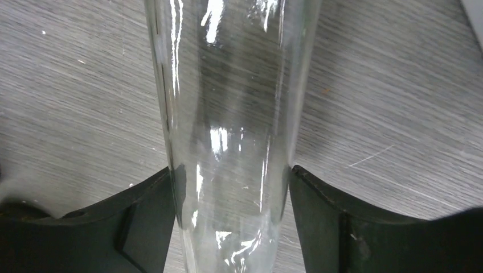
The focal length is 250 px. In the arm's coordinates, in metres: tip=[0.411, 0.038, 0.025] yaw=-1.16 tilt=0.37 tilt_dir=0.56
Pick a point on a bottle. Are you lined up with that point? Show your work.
Bottle: at (228, 85)
Where the gripper would land: (234, 162)
Offset right in the image ≈ -0.002 m
Offset up in the image ≈ 0.050 m
Image right, in the arm's axes = (cos(yaw), sin(yaw)) = (cos(-1.16), sin(-1.16)) = (0.399, -0.917)
Image up, in the arm's axes = (-sin(yaw), cos(yaw)) = (0.917, 0.399)
Move = offset right · image right + offset up · image up = -0.002 · (0.399, -0.917) + 0.050 · (0.917, 0.399) = (0.045, 0.022) m
Target = tip + move = (0.411, 0.038) + (0.045, 0.022) = (0.456, 0.060) m
Length of the move = √(0.045² + 0.022²) = 0.050 m
Lined up (within 0.02 m)? 0.050 ≥ 0.02, so no
